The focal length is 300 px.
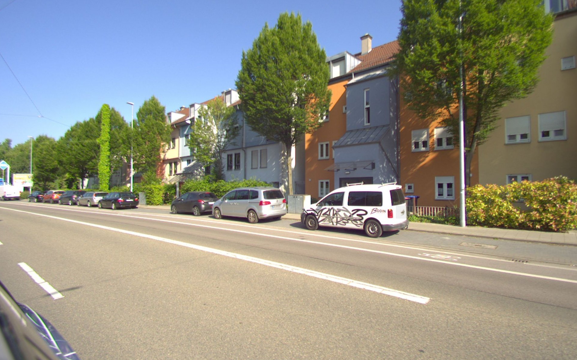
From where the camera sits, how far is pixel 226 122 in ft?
80.2

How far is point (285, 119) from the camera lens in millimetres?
18541

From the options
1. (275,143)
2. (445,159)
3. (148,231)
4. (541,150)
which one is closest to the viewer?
(148,231)

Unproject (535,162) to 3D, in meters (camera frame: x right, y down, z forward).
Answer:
(11.35, -0.80, 14.02)

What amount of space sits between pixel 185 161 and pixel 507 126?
29121 mm

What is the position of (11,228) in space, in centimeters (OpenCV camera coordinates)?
(-1167, 199, 1253)

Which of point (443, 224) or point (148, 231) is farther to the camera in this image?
point (443, 224)

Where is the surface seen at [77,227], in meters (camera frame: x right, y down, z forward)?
(-8.71, 1.92, 12.31)

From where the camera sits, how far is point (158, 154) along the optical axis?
31.6 metres

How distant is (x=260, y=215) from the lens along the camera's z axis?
46.4ft

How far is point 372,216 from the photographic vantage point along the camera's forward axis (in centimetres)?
1062

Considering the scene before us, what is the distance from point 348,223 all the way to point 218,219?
8.04 meters

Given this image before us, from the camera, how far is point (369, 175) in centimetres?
1675

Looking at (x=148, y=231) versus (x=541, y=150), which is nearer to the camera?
(x=148, y=231)

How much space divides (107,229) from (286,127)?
36.4ft

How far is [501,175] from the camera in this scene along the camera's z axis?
14.9 m

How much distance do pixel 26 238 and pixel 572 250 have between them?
16.2 meters

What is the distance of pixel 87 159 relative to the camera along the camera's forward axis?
36000 mm

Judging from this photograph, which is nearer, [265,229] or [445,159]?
[265,229]

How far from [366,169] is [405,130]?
4382 millimetres

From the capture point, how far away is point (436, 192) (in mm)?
16834

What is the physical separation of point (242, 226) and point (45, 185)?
174 ft

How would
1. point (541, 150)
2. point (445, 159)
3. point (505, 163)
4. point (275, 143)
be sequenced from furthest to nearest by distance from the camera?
point (275, 143)
point (445, 159)
point (505, 163)
point (541, 150)
